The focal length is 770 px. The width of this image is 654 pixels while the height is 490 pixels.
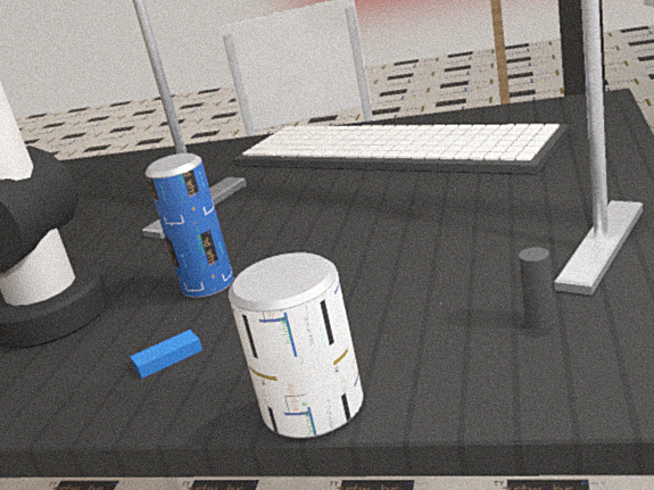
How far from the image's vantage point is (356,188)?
937mm

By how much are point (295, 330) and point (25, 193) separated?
335 millimetres

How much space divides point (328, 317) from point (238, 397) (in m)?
0.13

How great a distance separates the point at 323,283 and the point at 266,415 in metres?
0.11

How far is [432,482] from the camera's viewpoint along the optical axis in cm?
164.3

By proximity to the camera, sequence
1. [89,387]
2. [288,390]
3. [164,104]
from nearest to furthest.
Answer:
[288,390]
[89,387]
[164,104]

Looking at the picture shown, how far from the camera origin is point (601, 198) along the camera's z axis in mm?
661

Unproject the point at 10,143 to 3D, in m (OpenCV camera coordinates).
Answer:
(-0.282, -0.090, 0.689)

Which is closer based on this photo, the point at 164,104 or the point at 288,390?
the point at 288,390

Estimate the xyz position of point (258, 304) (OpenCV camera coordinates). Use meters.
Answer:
(-0.043, 0.037, 0.490)

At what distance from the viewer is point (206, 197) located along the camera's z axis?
72.0 cm

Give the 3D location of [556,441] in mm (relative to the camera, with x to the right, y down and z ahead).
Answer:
(144, 123, 486)

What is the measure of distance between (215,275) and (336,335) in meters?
0.26

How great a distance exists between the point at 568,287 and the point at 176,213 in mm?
349

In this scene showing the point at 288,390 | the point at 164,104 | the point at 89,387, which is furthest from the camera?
the point at 164,104

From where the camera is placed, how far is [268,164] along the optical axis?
1.07 m

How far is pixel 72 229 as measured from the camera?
3.279 ft

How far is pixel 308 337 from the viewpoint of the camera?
19.55 inches

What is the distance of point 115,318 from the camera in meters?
0.75

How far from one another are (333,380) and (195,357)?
0.597 feet

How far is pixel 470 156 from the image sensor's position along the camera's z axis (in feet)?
2.99

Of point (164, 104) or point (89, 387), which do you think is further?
point (164, 104)
